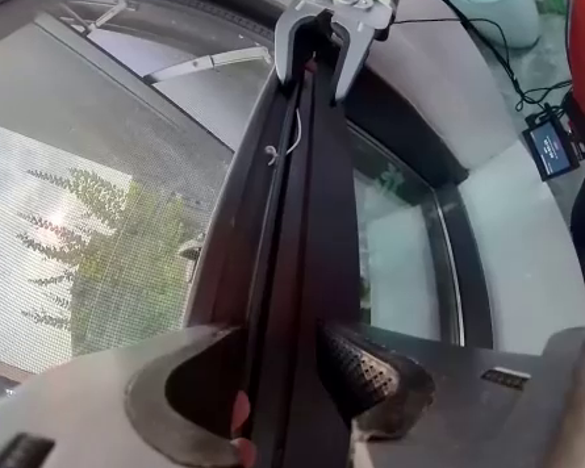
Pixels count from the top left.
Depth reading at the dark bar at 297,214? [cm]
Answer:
Looks like 12.9cm.
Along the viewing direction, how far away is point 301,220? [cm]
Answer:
13.0cm, roughly.
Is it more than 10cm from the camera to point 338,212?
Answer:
yes
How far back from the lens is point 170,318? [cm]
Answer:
Close to 37.9cm.
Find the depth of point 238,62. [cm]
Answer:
Roughly 33.2cm.
